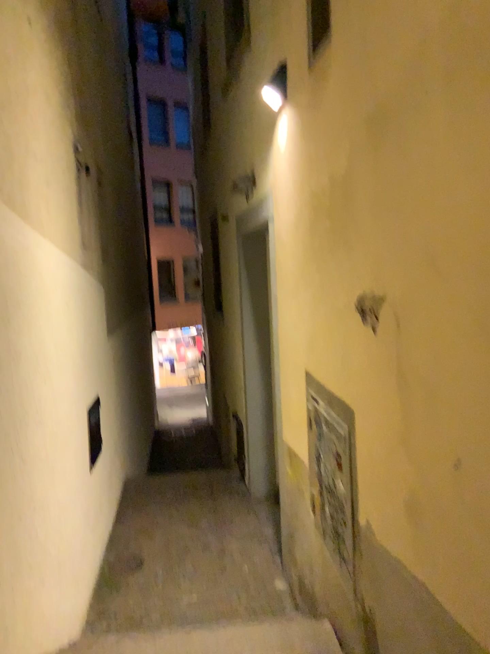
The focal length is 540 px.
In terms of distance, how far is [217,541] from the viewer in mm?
4262

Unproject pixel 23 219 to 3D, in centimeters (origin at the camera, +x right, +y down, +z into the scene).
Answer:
(-105, -47, 257)

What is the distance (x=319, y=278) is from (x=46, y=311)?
59.3 inches

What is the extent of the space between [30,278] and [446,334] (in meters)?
2.04

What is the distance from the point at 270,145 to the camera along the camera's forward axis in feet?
12.7

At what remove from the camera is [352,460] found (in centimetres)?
212

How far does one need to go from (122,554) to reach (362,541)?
2.91m

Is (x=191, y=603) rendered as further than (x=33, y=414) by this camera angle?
Yes

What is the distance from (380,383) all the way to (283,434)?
195cm

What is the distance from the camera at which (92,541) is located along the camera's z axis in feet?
13.3

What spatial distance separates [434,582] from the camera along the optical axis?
144 cm

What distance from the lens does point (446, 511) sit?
134cm

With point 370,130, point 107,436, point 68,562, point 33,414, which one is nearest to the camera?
point 370,130

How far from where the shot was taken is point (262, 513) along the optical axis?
4.67m

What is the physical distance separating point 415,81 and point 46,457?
2.48 metres

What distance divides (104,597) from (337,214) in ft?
11.3

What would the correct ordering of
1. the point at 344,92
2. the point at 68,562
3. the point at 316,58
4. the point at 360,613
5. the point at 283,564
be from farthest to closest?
the point at 283,564, the point at 68,562, the point at 316,58, the point at 360,613, the point at 344,92

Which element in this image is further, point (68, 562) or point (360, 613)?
point (68, 562)

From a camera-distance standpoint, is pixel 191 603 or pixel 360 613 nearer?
pixel 360 613

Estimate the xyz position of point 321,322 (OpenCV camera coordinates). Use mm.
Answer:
(351, 9, 2453)

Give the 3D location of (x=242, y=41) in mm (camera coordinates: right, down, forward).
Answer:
(-12, -2331, 4535)

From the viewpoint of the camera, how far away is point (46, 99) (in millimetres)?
3209

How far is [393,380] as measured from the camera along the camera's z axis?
5.46ft
